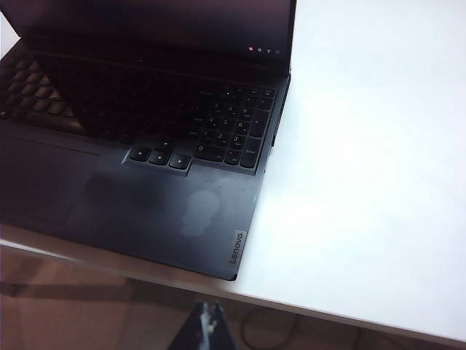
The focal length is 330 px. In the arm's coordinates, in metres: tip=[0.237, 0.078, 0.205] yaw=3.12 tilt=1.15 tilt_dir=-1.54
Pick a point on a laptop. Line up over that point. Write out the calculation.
Laptop: pixel (141, 106)
Where the gripper would land: below the picture
Error right in the picture ≈ -0.115 m
Error up in the picture ≈ 0.237 m
Picture right, in the arm's axes = (cos(yaw), sin(yaw)) = (cos(3.12), sin(3.12)) = (-1.000, 0.022)
Picture up, in the arm's axes = (-sin(yaw), cos(yaw)) = (-0.022, -1.000)
Move = error right * picture right + error up * picture up = -0.115 * (-1.000, 0.022) + 0.237 * (-0.022, -1.000) = (0.110, -0.240) m
New position = tip + move = (0.237, 0.078) + (0.110, -0.240) = (0.347, -0.162) m
Length of the move = sqrt(0.110^2 + (-0.240)^2) = 0.264 m
Lined up before moving (within 0.02 m)? 0.264 >= 0.02, so no
